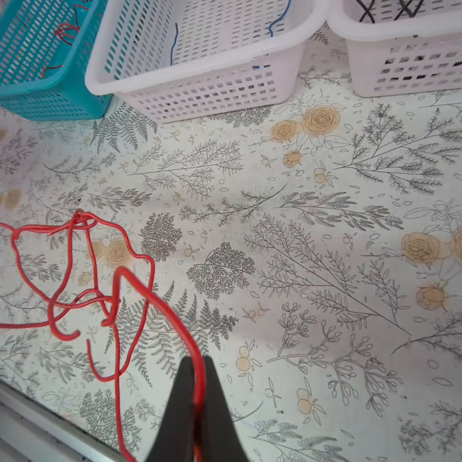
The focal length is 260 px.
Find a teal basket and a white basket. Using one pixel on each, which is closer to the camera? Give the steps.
Teal basket: pixel (20, 47), depth ≈ 49.7 cm
White basket: pixel (239, 61), depth ≈ 22.7 cm
Depths: 22.7 < 49.7
Answer: white basket
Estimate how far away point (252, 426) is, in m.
0.225
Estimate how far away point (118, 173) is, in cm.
38.4
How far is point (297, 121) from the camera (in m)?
0.308
